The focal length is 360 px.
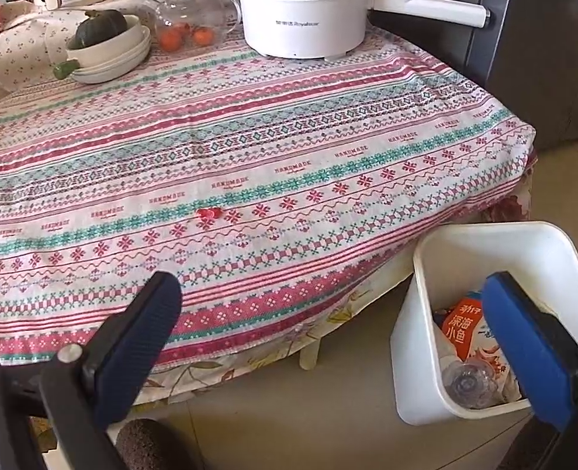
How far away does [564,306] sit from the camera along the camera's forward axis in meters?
0.356

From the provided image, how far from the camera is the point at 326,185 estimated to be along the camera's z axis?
371 millimetres

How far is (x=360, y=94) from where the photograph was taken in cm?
46.7

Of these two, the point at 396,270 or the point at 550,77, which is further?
the point at 550,77

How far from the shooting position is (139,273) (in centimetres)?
31.3

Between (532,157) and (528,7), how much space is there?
0.971ft

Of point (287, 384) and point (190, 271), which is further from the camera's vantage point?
point (287, 384)

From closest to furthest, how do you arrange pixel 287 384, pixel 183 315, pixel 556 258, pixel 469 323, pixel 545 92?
pixel 183 315, pixel 556 258, pixel 469 323, pixel 287 384, pixel 545 92

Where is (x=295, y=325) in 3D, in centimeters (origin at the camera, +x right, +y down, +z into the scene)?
(0.4, 8.2, 32.0)

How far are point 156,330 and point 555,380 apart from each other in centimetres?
10.7

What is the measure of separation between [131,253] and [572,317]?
19.97 inches

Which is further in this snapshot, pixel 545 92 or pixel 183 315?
pixel 545 92

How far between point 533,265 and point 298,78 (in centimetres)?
44.5

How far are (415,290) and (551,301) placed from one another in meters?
0.219

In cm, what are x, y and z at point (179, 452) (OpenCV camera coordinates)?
(-17.3, 33.6, 45.9)

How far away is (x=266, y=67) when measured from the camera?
524mm

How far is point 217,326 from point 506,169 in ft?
1.174

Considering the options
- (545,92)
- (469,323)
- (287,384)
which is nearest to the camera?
(469,323)

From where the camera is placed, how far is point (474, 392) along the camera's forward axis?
306mm

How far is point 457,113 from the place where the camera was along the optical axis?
0.431m

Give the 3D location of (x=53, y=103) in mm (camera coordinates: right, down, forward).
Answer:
(-423, -205, 502)

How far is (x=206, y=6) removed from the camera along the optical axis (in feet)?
1.723

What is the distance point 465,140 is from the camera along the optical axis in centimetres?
40.0
